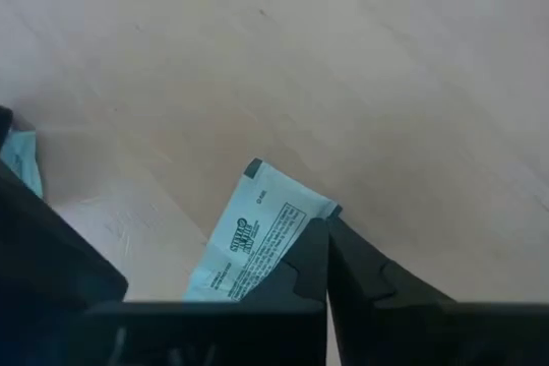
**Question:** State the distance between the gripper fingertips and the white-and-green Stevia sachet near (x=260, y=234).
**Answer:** Distance is 2.3 cm.

